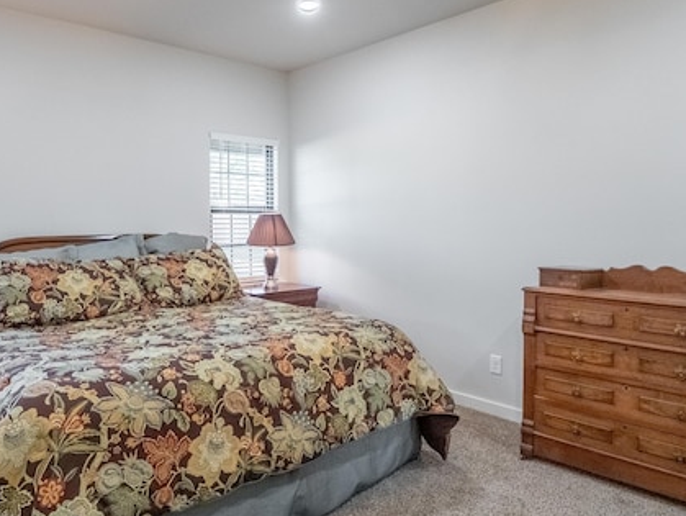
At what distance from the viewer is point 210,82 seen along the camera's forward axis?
13.9 ft

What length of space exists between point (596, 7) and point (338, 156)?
2.07 metres

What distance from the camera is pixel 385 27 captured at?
3.75 m

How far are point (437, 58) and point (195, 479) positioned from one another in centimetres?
312

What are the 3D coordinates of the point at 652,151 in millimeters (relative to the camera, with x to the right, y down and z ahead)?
(1586, -562, 2935)

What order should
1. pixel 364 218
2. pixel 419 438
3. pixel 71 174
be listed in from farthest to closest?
pixel 364 218 → pixel 71 174 → pixel 419 438

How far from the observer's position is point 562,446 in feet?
9.38

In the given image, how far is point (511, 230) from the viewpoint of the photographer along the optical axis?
11.4 feet

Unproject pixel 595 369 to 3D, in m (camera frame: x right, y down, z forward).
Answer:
(1.20, 0.53, 2.76)

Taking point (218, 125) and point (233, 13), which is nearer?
point (233, 13)

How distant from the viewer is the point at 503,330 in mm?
3541

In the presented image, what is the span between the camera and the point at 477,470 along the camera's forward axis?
2.79m

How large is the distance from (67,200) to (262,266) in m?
1.83

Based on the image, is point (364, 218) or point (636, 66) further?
point (364, 218)

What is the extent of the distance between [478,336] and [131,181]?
2703 millimetres

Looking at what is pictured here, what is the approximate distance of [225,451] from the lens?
1.85 metres

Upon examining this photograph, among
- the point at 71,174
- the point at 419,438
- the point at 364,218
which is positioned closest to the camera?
the point at 419,438

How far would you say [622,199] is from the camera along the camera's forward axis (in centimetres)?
304

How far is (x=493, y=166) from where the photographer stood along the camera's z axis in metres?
3.52

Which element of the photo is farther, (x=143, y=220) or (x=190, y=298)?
(x=143, y=220)

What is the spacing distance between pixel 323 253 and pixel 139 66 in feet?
6.96

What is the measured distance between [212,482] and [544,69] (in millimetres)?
2907

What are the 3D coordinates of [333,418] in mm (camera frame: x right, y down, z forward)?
(-51, 660, 2246)
